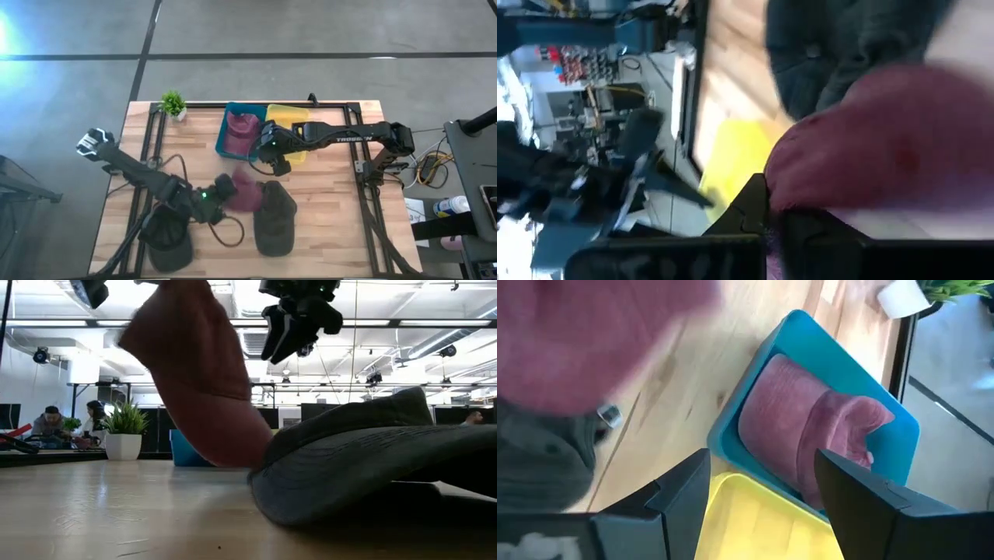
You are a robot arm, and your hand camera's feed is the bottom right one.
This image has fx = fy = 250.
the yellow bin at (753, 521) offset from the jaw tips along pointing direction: 15 centimeters
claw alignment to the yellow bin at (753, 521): 0 centimeters to the left, then 16 centimeters down
